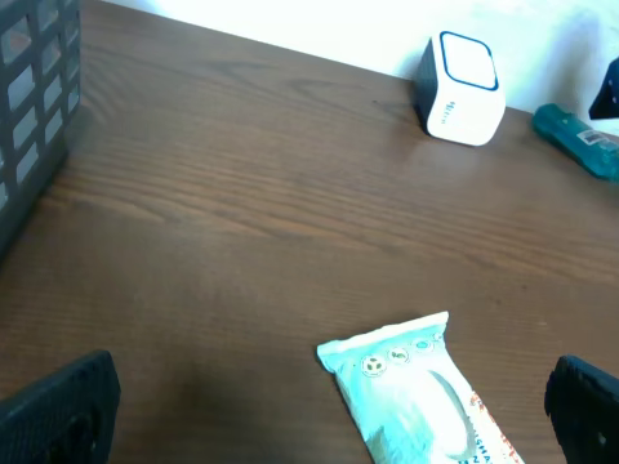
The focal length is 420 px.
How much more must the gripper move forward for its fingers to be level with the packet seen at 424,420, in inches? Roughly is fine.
about 3 inches
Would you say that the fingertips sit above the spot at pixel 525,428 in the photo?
yes
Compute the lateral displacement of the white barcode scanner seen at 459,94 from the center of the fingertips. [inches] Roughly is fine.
right: 5 inches
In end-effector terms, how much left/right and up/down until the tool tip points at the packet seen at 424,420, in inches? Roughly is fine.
right: 2 inches, then down: 4 inches
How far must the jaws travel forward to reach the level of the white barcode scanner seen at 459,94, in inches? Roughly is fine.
about 16 inches
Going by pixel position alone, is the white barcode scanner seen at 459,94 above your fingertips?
yes
